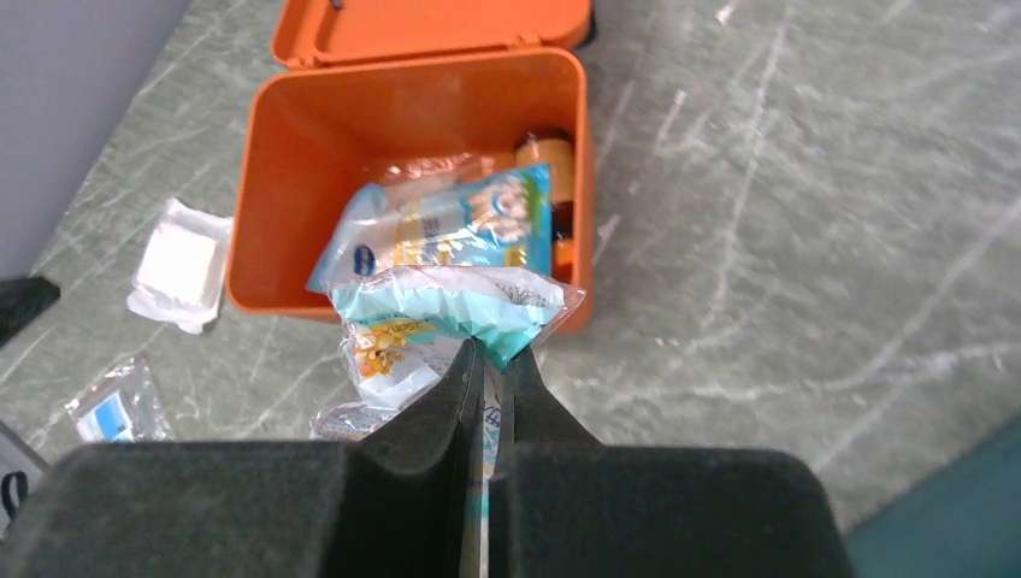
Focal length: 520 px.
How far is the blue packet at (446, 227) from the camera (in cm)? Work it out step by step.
Real size ≈ 15.7 cm
Edges: (332, 236), (551, 219)
Apparent size = sqrt((551 - 332)^2 + (236 - 219)^2) = 220 px
Distance from the camera = focal length * real size / apparent size = 520 * 15.7 / 220 = 37.1 cm
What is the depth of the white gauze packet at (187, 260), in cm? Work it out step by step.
Real size ≈ 10.4 cm
Edges: (166, 321), (204, 213)
Apparent size = sqrt((204 - 166)^2 + (321 - 213)^2) = 114 px
Distance from the camera = focal length * real size / apparent size = 520 * 10.4 / 114 = 47.4 cm
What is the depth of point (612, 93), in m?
0.417
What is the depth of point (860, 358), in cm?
34.4
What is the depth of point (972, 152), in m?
0.351
